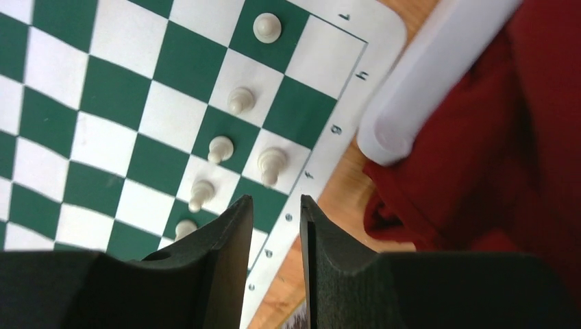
fingertips to the board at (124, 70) - 12.5 centimeters.
the red cloth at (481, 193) left or right of hand - Right.
TCP approach offset of the cream-white pawn at (202, 188) - 3.6 centimeters.
the cream-white pawn at (202, 188) L/R of the gripper - Left.
forward gap from fingertips along the gripper's axis to the white pawn at (273, 157) - 5.0 centimeters.
side offset from the gripper to the white pawn at (273, 157) - Left 0.4 centimeters.
